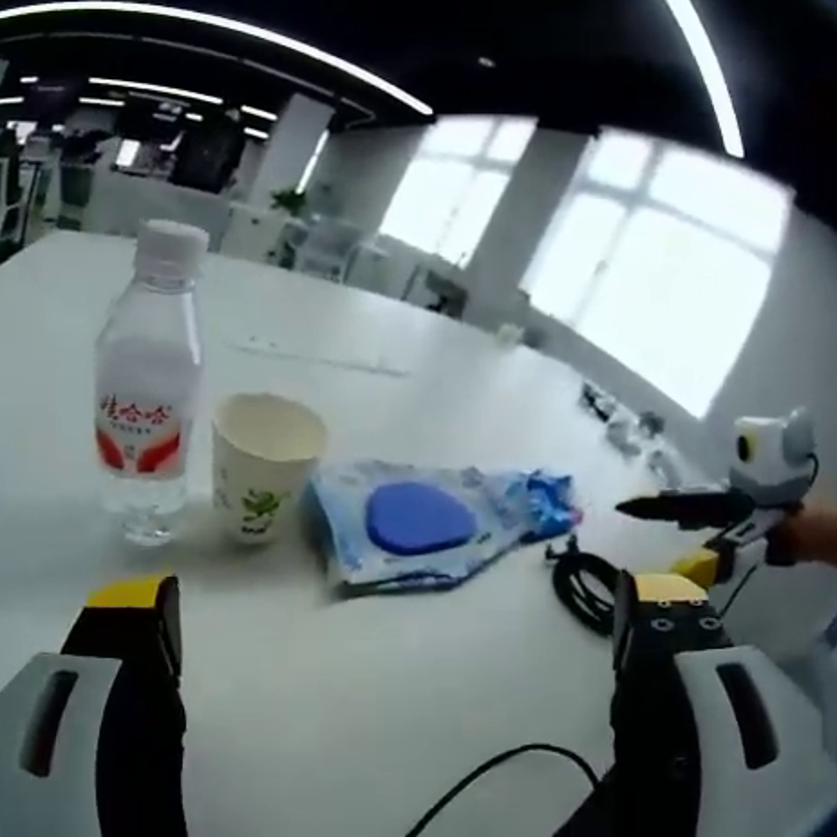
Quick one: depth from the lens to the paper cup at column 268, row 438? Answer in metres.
approximately 0.245 m
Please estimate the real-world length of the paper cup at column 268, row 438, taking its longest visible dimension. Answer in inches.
approximately 3.6 in
